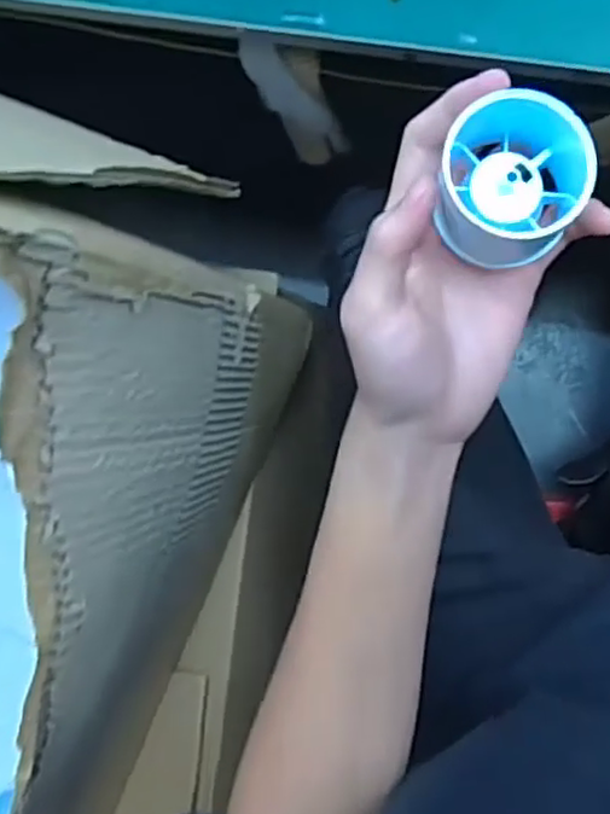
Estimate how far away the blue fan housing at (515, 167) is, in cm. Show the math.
Endpoints: (513, 88), (513, 270)
Real size ~ 6.8 cm
Size in the image = 270 - 88 = 182 px
Focal length ~ 780 px
Distance = focal length * real size / size in the image = 780 * 6.8 / 182 = 29.1 cm
